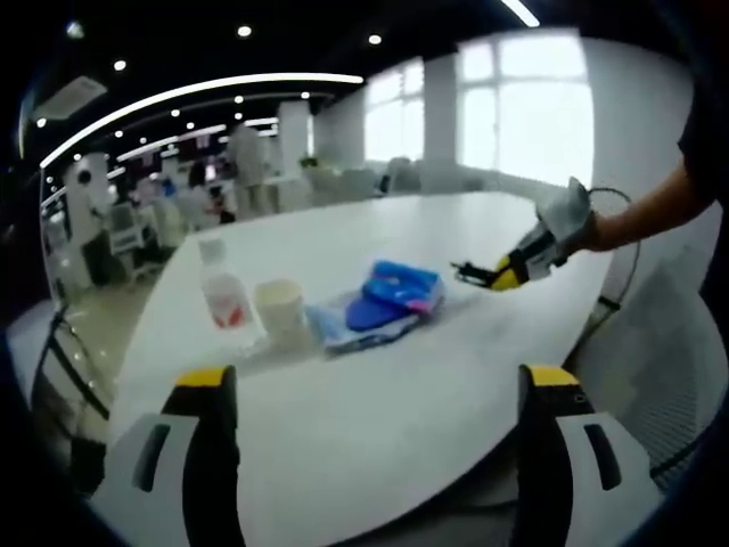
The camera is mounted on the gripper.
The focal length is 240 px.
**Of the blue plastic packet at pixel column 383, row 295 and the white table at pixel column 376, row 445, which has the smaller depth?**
Pretty sure it's the white table.

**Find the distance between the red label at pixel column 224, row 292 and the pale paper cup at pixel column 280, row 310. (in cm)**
About 7.7 cm apart.

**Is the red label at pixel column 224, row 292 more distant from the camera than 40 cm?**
no

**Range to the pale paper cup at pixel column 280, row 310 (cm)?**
It's 29.4 cm away.

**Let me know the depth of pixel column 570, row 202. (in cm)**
Somewhere near 20.0 cm.

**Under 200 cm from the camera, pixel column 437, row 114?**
no

